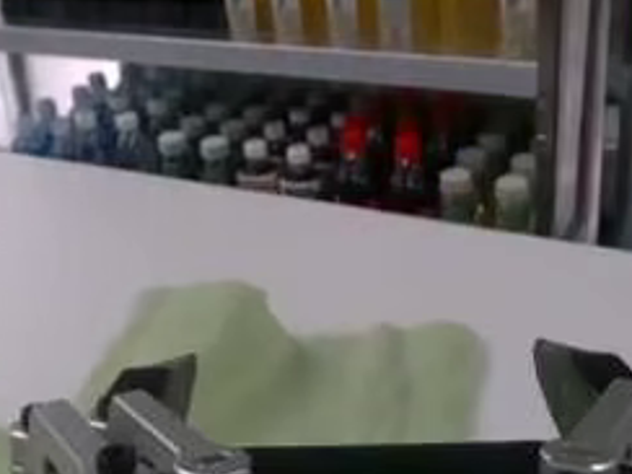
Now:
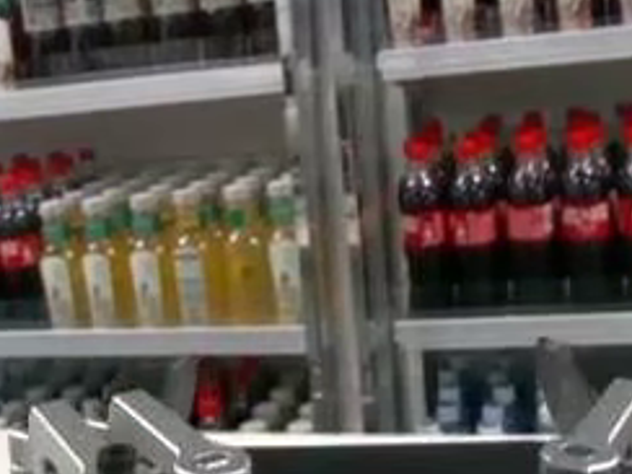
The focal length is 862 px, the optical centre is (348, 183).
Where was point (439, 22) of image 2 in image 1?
out of view
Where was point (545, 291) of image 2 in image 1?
out of view
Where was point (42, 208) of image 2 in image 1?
out of view
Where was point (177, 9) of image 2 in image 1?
out of view
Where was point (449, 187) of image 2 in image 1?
out of view
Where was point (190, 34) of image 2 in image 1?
out of view
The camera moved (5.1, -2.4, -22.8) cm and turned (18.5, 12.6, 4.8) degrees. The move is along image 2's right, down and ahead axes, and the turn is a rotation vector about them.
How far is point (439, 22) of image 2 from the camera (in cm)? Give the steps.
In image 1: out of view, so can't triangulate
Depth by eye ≈ 113.7 cm
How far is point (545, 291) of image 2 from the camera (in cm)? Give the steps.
In image 1: out of view, so can't triangulate
Depth by eye ≈ 110.2 cm
